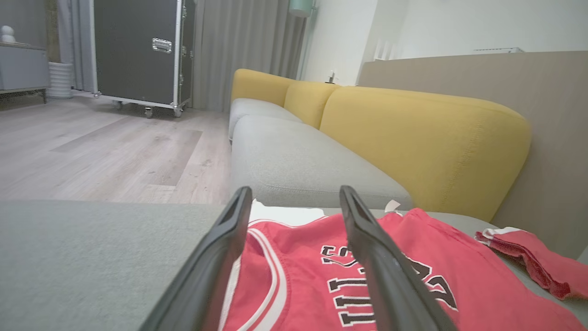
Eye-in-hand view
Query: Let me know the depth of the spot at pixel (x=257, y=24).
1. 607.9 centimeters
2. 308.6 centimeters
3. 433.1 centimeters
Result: 2.
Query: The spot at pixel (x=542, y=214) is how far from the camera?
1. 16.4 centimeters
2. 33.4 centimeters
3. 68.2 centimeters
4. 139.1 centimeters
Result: 3.
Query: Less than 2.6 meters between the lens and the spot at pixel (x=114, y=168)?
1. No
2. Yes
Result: 2.
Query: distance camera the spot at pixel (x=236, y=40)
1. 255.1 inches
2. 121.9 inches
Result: 2.
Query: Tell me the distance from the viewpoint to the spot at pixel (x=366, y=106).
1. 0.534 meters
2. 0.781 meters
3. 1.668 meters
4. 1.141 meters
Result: 4.
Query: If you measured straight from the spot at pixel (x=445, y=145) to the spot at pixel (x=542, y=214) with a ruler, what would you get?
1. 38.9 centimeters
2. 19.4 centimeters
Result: 1.
